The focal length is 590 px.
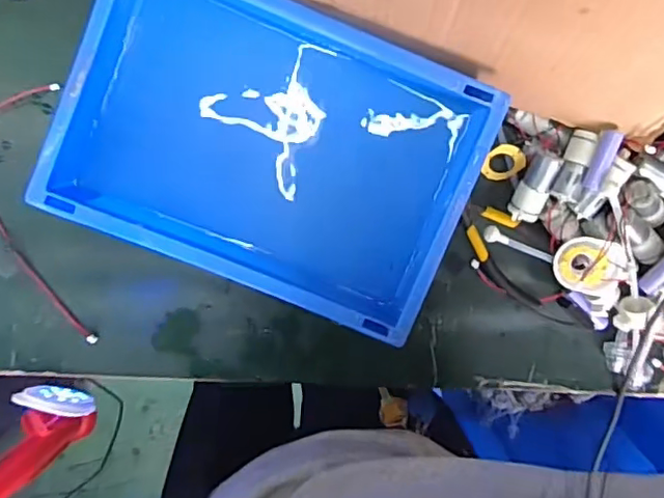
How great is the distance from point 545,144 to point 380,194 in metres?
0.148

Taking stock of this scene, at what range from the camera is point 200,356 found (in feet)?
1.901

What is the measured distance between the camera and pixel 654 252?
1.697ft

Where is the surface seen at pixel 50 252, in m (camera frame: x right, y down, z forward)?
(-0.259, 0.002, 0.563)

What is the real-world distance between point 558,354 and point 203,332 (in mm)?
340

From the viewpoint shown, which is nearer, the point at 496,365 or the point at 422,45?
the point at 422,45

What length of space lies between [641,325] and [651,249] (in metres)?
0.067

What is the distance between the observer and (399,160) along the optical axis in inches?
19.82

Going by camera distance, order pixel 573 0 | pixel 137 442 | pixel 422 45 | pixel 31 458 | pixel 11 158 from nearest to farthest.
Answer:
1. pixel 573 0
2. pixel 422 45
3. pixel 11 158
4. pixel 31 458
5. pixel 137 442

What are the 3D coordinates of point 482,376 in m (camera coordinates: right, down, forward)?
(0.148, 0.122, 0.583)

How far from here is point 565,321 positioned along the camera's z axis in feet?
1.842

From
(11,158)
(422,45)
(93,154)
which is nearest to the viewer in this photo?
(422,45)

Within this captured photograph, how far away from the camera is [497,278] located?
0.543 metres

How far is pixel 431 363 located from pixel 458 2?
336mm

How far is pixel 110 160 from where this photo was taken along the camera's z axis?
499mm

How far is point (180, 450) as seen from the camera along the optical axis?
0.852m

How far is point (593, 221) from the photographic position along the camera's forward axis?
0.522 m

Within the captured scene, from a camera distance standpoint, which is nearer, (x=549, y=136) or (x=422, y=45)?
(x=422, y=45)

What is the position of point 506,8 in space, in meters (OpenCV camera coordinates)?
(0.114, -0.156, 0.370)

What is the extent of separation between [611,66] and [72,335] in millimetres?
511

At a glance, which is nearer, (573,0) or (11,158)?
(573,0)

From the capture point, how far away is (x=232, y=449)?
841 millimetres

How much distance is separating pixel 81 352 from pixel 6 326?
0.247ft
